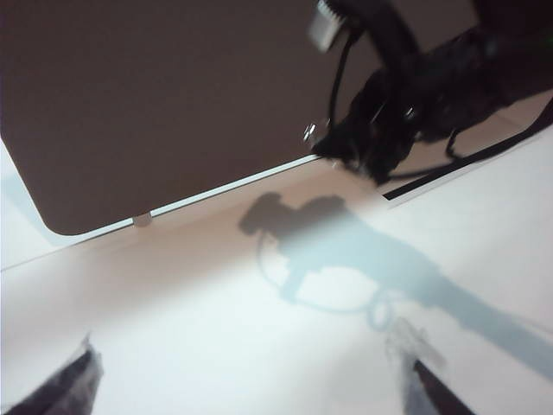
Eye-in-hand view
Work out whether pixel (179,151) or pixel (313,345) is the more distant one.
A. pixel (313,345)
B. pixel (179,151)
B

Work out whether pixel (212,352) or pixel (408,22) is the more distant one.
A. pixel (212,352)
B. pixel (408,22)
B

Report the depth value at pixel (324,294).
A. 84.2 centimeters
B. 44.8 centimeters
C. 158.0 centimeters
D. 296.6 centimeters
B

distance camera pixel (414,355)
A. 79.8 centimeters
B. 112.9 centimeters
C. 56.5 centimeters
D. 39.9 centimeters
D

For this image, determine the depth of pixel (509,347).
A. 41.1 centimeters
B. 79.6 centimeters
A

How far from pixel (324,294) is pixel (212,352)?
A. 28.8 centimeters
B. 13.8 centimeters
B

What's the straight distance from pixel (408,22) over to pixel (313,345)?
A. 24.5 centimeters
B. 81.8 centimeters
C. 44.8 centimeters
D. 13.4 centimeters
C

